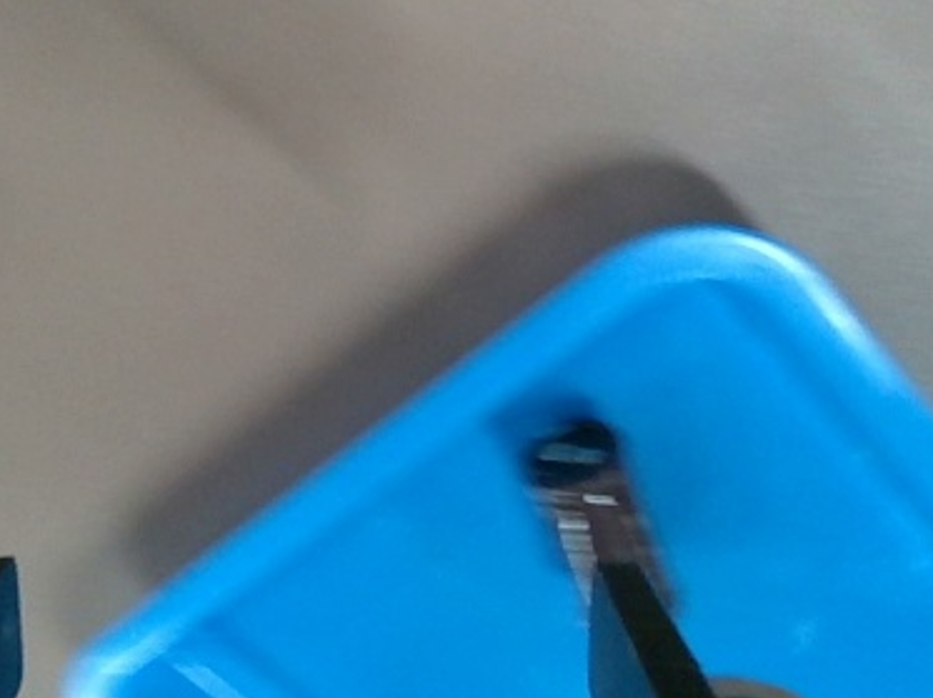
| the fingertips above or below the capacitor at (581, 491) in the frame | below |
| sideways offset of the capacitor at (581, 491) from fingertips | right: 6.9 cm |
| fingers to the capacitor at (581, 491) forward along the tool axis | 9.7 cm |
